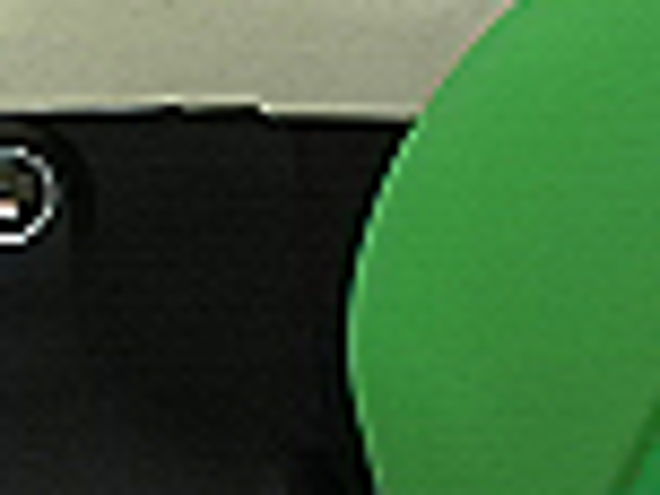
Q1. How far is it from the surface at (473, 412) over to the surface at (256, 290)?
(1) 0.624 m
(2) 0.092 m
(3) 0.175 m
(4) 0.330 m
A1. 4

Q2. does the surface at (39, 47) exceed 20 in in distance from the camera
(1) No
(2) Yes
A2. 2

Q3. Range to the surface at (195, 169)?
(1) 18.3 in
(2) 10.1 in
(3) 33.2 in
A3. 1

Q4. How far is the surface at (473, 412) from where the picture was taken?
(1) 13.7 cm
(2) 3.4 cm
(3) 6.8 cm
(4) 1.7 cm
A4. 1

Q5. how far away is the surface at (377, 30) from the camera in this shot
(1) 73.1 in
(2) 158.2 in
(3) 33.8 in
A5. 3

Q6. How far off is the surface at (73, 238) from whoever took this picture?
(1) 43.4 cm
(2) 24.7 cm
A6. 1

